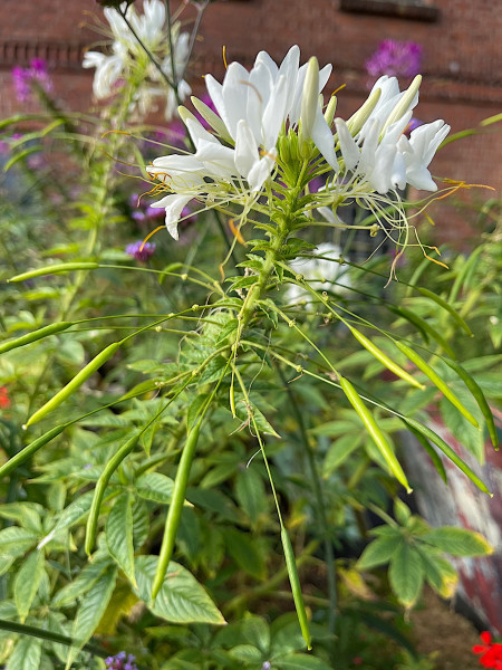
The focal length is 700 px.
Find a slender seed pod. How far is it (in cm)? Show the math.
Position in the image: (174, 508)
Endpoints: (154, 597), (199, 421)
Size in the image = √((199 − 154)² + (597 − 421)²) = 182 px
True size ≈ 6.8 cm
Depth = focal length × true size ÷ size in the image = 700 × 6.8 ÷ 182 = 26.2 cm
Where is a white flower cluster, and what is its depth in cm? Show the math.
Position in the image: (301, 113)
Endpoints: (147, 166), (449, 126)
Size in the image = √((449 − 147)² + (166 − 126)²) = 305 px
True size ≈ 13.2 cm
Depth = focal length × true size ÷ size in the image = 700 × 13.2 ÷ 305 = 30.3 cm
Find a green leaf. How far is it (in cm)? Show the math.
Position in the image: (92, 610)
Endpoints: (67, 666), (114, 565)
Size in the image = √((114 − 67)² + (666 − 565)²) = 111 px
True size ≈ 6.0 cm
Depth = focal length × true size ÷ size in the image = 700 × 6.0 ÷ 111 = 37.8 cm
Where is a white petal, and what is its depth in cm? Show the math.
Position in the image: (234, 96)
Endpoints: (233, 139), (238, 63)
Size in the image = √((238 − 233)² + (139 − 63)²) = 76 px
True size ≈ 3.2 cm
Depth = focal length × true size ÷ size in the image = 700 × 3.2 ÷ 76 = 29.5 cm
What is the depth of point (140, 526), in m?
0.387
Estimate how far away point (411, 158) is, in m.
0.310
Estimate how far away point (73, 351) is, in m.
0.535
